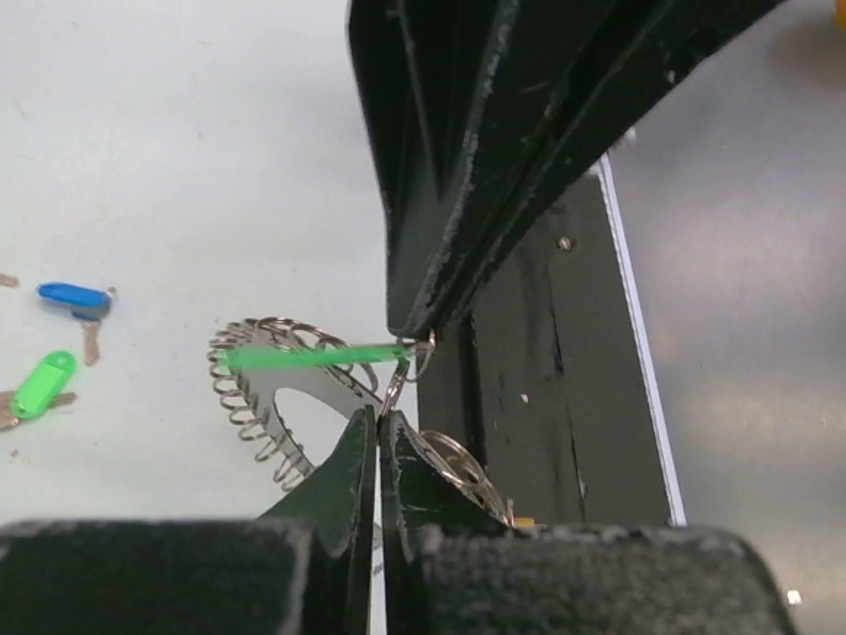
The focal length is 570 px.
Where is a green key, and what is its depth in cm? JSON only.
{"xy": [44, 386], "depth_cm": 35.3}
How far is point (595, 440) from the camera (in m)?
0.379
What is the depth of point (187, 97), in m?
0.464
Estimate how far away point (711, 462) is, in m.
0.381
